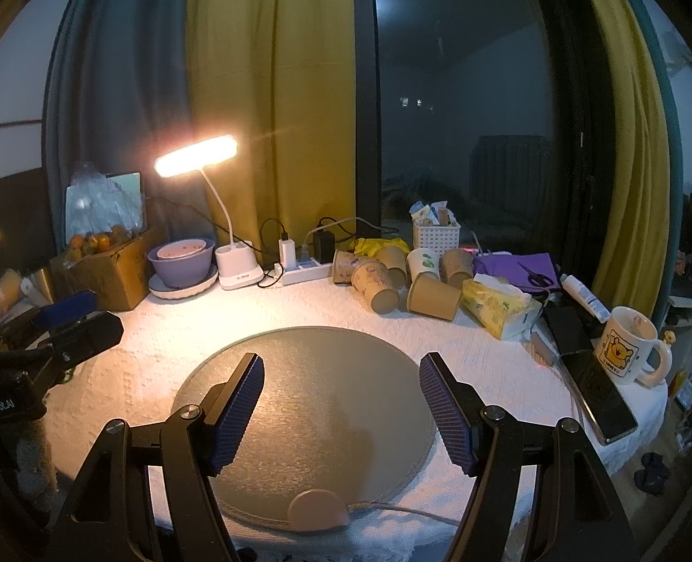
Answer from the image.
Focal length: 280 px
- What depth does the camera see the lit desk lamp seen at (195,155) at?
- Approx. 421 mm.
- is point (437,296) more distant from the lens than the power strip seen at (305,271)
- Nope.
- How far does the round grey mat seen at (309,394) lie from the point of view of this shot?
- Approx. 308 mm.
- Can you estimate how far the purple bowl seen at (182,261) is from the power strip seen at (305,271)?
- Approx. 271 mm.
